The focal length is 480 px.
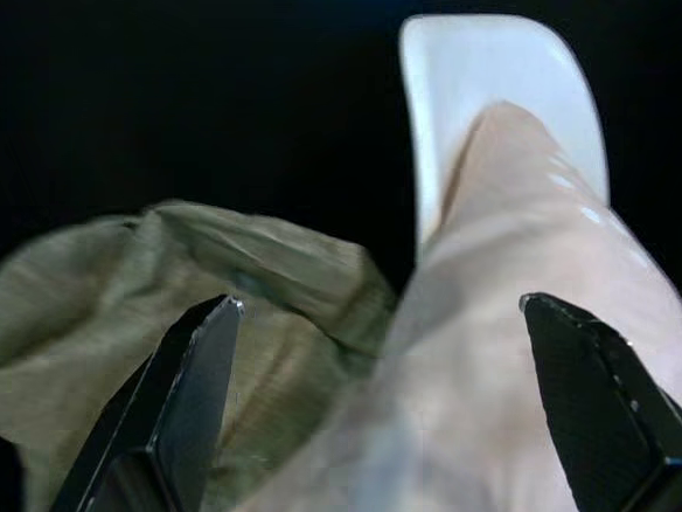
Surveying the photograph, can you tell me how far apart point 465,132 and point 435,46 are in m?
0.073

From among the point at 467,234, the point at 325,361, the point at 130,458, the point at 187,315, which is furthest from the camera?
the point at 325,361

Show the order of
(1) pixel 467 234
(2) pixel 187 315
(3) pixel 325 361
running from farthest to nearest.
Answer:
(3) pixel 325 361, (1) pixel 467 234, (2) pixel 187 315

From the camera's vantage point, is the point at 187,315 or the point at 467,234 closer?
the point at 187,315

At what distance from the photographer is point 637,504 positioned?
2.80 inches

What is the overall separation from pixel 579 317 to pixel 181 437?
3.01 inches

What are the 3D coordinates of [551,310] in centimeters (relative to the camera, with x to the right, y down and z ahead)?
(4.6, 1.2, 10.3)

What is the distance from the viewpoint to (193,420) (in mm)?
82

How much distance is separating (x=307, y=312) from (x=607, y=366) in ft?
0.953

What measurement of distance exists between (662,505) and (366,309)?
28.1 centimetres

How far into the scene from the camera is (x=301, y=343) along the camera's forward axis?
362 mm

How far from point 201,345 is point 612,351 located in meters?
0.074

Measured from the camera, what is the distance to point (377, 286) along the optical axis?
0.345m

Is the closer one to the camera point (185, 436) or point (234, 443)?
point (185, 436)

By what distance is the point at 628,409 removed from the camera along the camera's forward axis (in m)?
0.074

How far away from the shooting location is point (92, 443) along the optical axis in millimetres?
69

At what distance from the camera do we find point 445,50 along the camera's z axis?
38.6 cm

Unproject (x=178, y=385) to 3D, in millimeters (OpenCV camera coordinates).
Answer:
(-26, 21, 78)

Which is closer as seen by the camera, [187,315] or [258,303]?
[187,315]

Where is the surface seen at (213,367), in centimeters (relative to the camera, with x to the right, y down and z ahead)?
(-2.5, 2.2, 9.4)

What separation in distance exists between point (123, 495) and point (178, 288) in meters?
0.280

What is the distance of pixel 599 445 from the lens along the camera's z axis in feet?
0.264

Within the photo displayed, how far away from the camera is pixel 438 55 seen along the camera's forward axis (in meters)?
0.378
